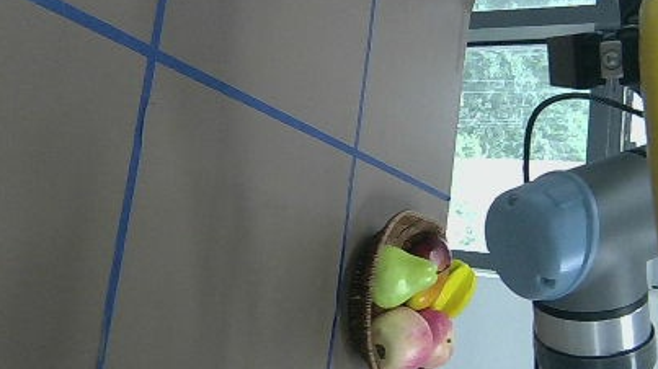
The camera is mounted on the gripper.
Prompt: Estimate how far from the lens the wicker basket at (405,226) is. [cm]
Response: I'd say 102.3 centimeters.

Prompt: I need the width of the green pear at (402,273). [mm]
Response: I'd estimate 64 millimeters.

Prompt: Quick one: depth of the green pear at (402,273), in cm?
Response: That's 91.9 centimeters.

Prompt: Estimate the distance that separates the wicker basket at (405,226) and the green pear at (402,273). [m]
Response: Somewhere around 0.117 meters.

